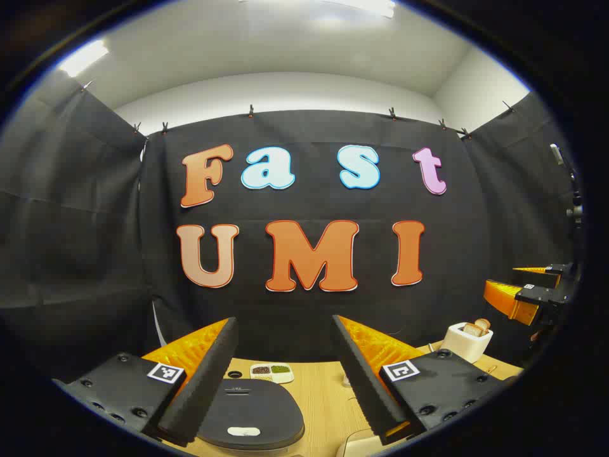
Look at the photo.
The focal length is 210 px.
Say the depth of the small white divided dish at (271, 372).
Around 58.7 cm.
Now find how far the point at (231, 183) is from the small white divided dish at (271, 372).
Around 93.0 cm.
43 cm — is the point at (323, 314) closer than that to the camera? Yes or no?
No.
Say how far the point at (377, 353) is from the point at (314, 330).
Around 77.1 cm.
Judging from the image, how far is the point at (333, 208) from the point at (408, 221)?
Around 31.0 cm.
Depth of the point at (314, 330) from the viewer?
Around 73.8 cm.
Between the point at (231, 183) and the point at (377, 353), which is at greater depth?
The point at (231, 183).
